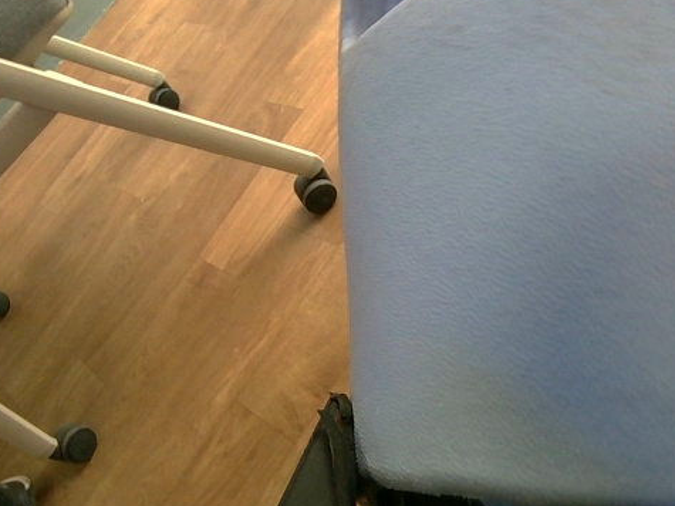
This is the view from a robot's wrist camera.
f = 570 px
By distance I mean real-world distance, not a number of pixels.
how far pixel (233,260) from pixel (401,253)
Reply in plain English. Straight line: 787 mm.
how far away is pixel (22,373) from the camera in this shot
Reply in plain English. 916 mm from the camera.
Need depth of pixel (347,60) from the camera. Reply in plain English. That's 88 mm.
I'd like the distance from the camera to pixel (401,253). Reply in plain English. Its depth is about 72 mm.
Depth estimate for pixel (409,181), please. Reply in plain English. Approximately 72 mm.
